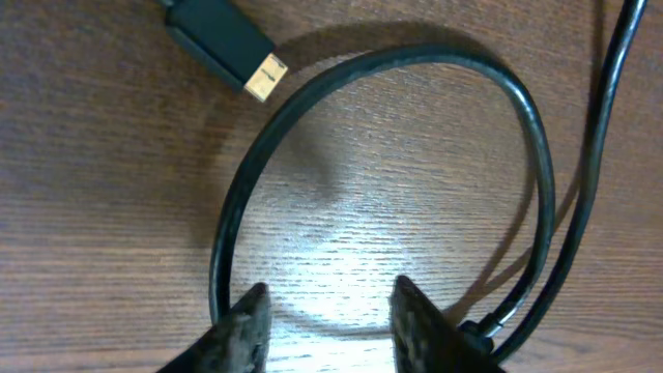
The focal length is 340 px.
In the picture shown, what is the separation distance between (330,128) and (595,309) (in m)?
0.193

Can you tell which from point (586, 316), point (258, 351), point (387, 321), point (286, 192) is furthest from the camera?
point (586, 316)

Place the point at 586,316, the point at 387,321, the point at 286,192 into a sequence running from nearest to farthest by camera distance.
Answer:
the point at 286,192, the point at 387,321, the point at 586,316

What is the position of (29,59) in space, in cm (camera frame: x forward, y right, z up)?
(7.7, -6.9, 2.9)

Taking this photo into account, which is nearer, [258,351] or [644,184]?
[258,351]

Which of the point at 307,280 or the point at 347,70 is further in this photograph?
the point at 307,280

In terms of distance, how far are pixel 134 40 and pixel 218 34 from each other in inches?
0.80

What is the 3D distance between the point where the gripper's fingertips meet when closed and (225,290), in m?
0.032

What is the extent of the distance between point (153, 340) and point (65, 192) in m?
0.057

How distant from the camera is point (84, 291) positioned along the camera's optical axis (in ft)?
0.326

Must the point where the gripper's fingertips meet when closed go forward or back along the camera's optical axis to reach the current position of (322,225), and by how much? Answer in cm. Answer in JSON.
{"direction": "forward", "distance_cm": 2.0}

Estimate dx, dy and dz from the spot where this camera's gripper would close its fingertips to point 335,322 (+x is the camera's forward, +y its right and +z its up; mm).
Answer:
(38, 3, -20)

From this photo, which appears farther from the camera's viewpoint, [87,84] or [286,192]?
[286,192]

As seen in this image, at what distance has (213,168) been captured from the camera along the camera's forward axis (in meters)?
0.098

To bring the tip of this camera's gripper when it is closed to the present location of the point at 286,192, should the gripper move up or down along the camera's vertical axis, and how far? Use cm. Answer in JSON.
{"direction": "up", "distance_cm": 3.3}

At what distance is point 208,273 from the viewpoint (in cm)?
10.2

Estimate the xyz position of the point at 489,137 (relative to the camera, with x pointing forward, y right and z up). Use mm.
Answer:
(123, 59, 18)

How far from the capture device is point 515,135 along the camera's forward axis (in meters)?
0.127

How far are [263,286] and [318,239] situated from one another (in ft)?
0.098

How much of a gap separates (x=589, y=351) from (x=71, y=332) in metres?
0.265

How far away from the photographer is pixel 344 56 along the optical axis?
0.097m

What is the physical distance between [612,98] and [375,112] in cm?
9.6

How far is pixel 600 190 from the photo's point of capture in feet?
0.500

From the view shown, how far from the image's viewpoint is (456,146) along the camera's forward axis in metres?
0.120

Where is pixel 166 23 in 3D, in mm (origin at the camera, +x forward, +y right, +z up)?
(80, -39, 39)

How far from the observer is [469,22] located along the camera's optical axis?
0.345 ft

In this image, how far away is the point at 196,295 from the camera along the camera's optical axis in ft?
0.363
